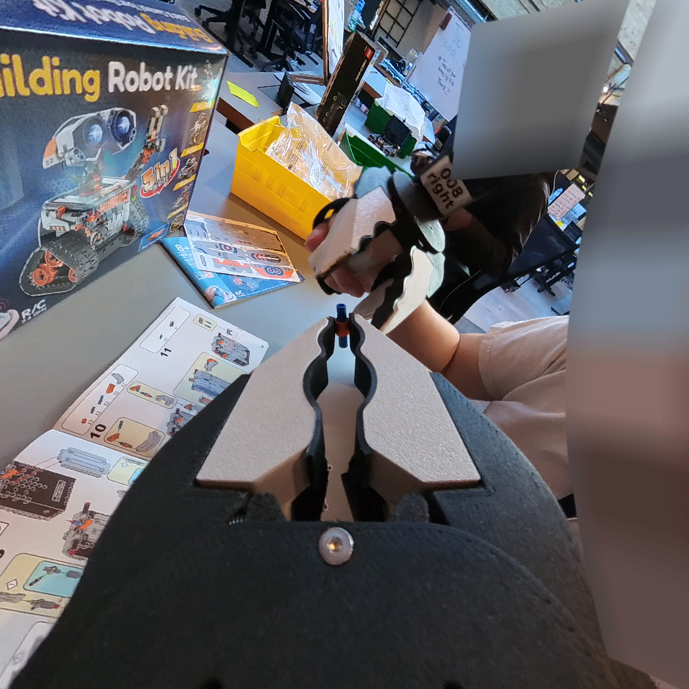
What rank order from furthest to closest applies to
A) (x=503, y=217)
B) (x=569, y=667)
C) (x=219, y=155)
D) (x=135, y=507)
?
1. (x=503, y=217)
2. (x=219, y=155)
3. (x=135, y=507)
4. (x=569, y=667)

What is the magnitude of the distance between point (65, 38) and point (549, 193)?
1.276m

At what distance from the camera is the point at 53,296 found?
27.1 centimetres

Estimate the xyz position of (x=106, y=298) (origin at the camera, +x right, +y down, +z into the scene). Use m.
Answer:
(-0.260, -0.051, 0.315)

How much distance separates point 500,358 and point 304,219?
426 mm

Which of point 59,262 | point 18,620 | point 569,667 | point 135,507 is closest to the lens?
point 569,667

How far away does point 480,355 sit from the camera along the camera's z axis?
16.98 inches

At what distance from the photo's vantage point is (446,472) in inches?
2.58

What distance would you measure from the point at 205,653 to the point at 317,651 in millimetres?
15

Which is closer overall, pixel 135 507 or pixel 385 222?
pixel 135 507

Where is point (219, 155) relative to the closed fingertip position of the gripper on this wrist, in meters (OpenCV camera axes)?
(-0.260, -0.379, 0.448)

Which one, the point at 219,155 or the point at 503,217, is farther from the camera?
the point at 503,217

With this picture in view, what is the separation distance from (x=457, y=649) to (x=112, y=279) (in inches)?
16.58

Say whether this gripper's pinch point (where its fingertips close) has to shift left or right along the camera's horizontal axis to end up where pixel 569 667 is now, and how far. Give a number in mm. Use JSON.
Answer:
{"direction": "right", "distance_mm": 30}

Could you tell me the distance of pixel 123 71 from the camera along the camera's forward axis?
19.9cm

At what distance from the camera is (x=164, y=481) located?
0.065 metres

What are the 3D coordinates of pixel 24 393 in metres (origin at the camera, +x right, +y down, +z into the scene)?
(-0.262, 0.040, 0.237)

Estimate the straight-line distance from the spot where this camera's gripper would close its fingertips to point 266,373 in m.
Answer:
0.067

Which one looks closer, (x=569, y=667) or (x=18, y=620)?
(x=569, y=667)

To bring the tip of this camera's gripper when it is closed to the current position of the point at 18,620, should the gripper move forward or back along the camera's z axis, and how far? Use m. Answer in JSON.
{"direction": "forward", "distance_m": 0.022}

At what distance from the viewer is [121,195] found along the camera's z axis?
0.269 meters

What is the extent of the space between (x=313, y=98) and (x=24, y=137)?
136.4cm

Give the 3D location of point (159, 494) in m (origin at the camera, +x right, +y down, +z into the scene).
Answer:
(-0.040, 0.032, 0.062)

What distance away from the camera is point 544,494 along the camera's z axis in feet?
0.202

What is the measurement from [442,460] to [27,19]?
27.6 centimetres

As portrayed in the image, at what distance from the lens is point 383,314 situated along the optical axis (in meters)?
0.167

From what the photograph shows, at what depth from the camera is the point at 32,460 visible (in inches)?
8.13
